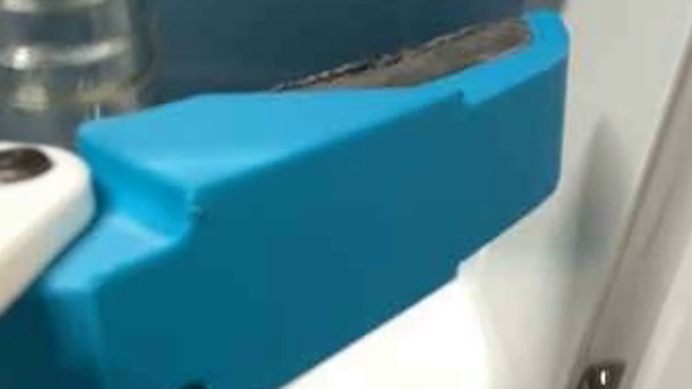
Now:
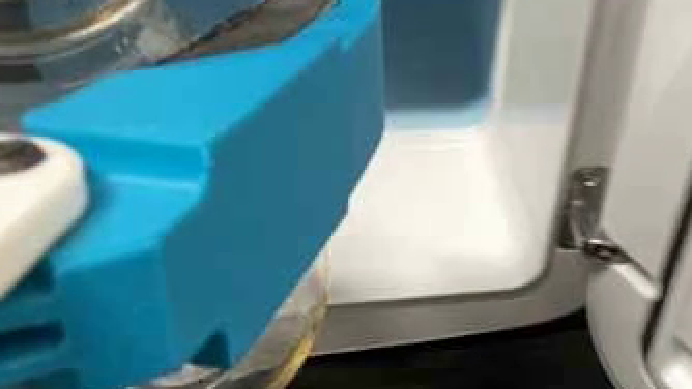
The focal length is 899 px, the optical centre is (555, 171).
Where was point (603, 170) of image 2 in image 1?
[627, 367]
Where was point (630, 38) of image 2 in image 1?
[674, 235]
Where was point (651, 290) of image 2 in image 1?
out of view
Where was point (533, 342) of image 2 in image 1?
out of view
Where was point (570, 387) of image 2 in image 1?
out of view
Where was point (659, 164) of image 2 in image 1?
out of view
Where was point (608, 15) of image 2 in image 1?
[649, 210]
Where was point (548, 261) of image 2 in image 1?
out of view
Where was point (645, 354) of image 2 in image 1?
out of view
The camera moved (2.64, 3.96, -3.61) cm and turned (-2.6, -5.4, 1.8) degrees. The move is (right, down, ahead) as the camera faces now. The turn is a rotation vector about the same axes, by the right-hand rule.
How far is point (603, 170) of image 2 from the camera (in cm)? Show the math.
Match in image 1: (627, 367)
Lens distortion: small
With the camera's turn undone = (627, 367) rotated by (2.6, 5.4, -1.8) degrees = (718, 323)
Shift in y = 323 − 170 = 153 px
Pixels from centre = 323 − 171 = 152 px
Depth = (focal length × move down − pixels from centre × move ahead) ÷ shift = (899 × 3.96 − 152 × (-3.61)) ÷ 153 = (3560.04 − (-548.72)) ÷ 153 = 4108.76 ÷ 153 = 26.9 cm
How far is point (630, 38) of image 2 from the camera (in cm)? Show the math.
Match in image 1: (674, 235)
Lens distortion: small
With the camera's turn undone = (674, 235) rotated by (2.6, 5.4, -1.8) degrees = (763, 190)
Shift in y = 190 − 38 = 152 px
Pixels from centre = 190 − 171 = 19 px
Depth = (focal length × move down − pixels from centre × move ahead) ÷ shift = (899 × 3.96 − 19 × (-3.61)) ÷ 152 = (3560.04 − (-68.59)) ÷ 152 = 3628.63 ÷ 152 = 23.9 cm
